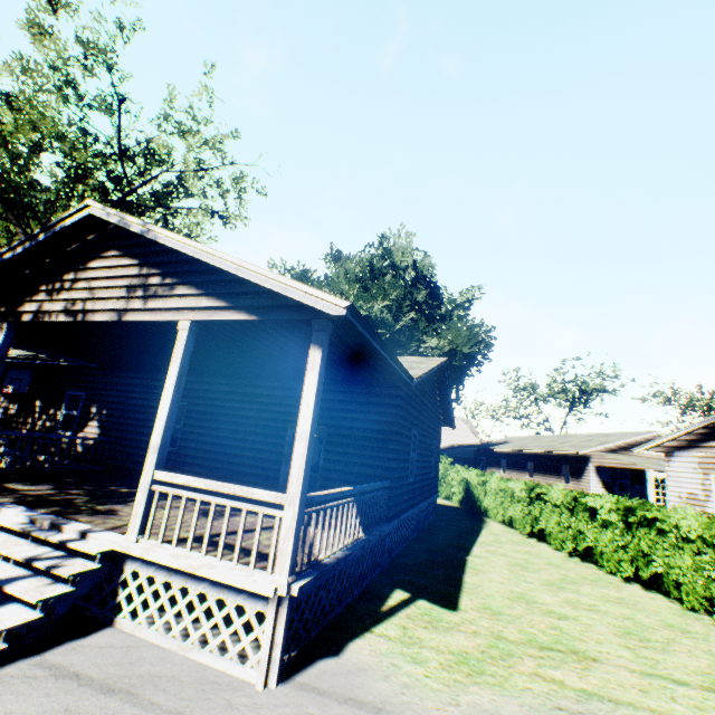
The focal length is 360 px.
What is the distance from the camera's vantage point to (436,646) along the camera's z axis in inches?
217

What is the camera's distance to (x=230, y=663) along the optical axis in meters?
4.34

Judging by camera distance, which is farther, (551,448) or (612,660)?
(551,448)

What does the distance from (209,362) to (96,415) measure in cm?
694

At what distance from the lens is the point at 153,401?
12367 millimetres

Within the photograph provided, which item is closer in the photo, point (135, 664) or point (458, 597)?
point (135, 664)

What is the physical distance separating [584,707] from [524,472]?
108ft

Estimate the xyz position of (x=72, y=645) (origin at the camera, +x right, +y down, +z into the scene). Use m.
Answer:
(-3.55, 3.57, 4.44)

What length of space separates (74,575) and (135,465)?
26.4ft

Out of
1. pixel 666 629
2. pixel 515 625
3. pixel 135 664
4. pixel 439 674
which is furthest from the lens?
pixel 666 629

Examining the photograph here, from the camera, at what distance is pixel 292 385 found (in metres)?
10.8

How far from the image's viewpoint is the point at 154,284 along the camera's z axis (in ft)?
21.4

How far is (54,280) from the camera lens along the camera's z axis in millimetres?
7570

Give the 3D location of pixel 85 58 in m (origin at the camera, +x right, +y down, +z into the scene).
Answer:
(-12.19, -13.39, 16.02)

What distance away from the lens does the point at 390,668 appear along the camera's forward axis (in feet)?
15.7

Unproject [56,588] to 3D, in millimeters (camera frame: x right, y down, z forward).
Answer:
(-3862, 2959, 4586)

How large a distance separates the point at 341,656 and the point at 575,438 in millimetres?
33564

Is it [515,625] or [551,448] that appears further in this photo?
[551,448]

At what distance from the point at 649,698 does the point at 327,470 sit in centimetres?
697

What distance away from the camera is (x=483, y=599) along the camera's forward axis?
7.64 meters

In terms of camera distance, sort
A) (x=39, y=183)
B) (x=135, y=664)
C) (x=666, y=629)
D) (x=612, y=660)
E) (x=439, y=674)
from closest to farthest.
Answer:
(x=135, y=664)
(x=439, y=674)
(x=612, y=660)
(x=666, y=629)
(x=39, y=183)

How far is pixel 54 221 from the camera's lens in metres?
7.06

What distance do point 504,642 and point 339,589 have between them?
2832 mm
